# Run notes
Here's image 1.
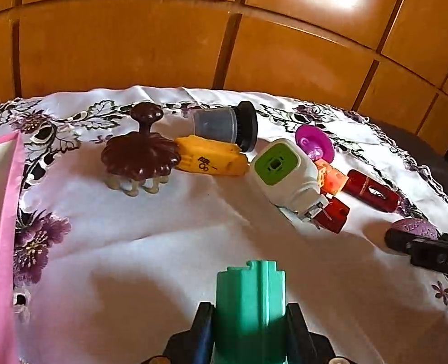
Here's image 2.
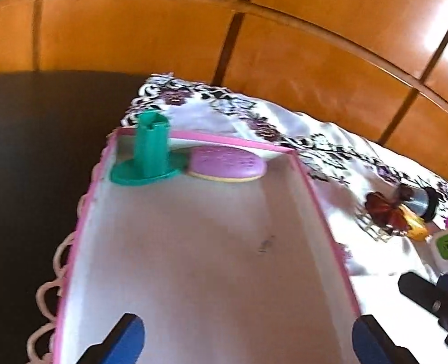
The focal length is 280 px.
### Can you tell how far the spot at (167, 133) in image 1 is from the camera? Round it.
12 in

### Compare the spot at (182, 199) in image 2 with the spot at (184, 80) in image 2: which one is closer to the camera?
the spot at (182, 199) in image 2

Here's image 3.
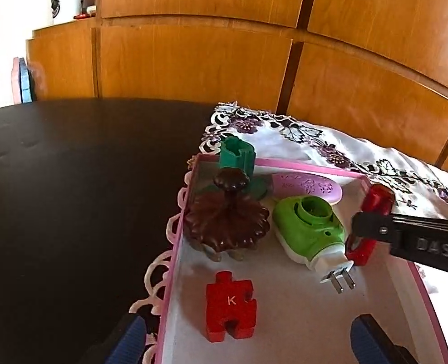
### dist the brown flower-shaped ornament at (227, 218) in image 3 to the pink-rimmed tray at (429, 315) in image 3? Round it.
7 in

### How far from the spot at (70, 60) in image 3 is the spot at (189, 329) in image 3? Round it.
24 in

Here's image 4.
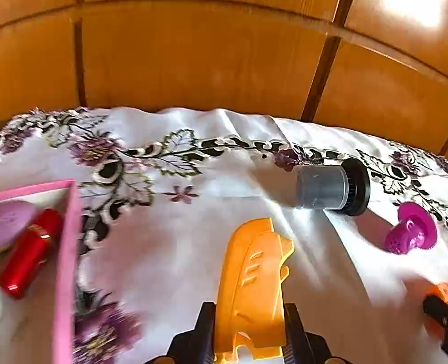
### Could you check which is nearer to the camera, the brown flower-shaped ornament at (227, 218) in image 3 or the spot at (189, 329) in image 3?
the spot at (189, 329) in image 3

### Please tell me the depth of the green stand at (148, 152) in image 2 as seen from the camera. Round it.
9 in

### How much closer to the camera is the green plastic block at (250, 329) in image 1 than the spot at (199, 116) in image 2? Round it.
11 in

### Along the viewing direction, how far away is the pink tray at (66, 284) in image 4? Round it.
5 in

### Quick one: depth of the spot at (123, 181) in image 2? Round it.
9 in

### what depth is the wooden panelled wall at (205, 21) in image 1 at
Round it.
17 in

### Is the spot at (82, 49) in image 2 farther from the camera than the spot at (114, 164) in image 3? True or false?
true

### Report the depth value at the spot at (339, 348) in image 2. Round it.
6 in

